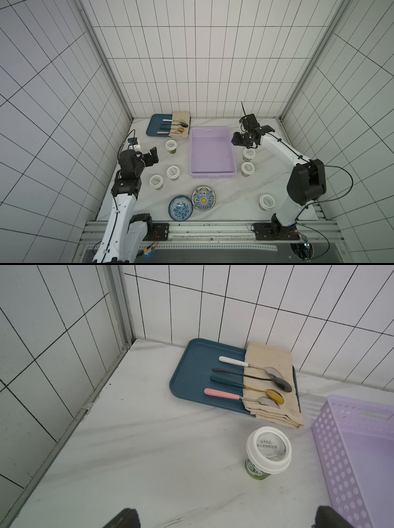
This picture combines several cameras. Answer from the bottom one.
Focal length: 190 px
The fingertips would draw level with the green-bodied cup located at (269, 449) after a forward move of 17.9 cm.
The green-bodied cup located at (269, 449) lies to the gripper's right.
